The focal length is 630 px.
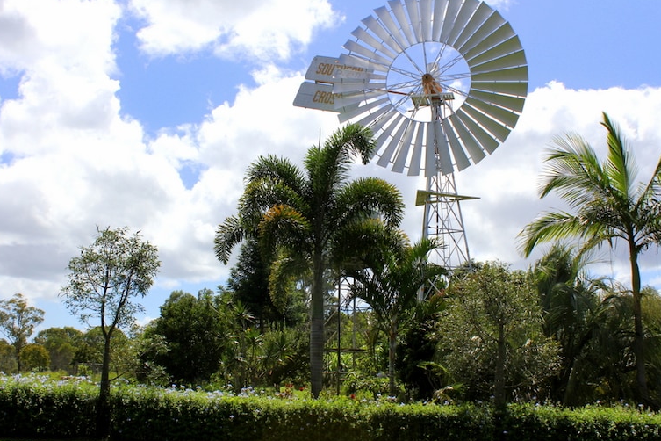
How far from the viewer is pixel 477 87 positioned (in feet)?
75.4

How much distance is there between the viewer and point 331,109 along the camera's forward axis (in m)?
24.3

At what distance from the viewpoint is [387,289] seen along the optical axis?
62.0ft

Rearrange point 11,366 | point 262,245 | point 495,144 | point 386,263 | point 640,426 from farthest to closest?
point 11,366
point 495,144
point 386,263
point 262,245
point 640,426

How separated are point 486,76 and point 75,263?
50.8ft

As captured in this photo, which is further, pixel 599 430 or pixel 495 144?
pixel 495 144

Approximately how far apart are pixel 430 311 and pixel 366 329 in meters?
5.30

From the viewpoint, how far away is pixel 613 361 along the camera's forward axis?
45.1ft

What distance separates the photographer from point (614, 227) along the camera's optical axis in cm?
1221

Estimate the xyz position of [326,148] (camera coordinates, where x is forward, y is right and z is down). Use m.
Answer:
(16.74, -0.12, -1.89)

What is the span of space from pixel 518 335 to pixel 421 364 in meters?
6.31

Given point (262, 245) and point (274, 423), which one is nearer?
point (274, 423)

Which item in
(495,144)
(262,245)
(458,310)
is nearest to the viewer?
(458,310)

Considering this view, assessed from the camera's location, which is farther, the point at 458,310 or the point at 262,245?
the point at 262,245

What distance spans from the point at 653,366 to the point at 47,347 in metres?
68.8

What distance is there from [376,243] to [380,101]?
9962 mm

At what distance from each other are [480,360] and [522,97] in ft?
40.0

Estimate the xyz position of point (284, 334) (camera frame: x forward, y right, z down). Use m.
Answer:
(26.11, -1.88, 4.69)

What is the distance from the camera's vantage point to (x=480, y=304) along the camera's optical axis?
11961 millimetres

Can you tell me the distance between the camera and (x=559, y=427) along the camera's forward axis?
11.0m

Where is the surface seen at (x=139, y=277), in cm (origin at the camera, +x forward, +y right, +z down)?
(1371, -415, 123)

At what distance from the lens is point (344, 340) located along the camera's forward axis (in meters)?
38.2

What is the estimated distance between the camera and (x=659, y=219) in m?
11.8
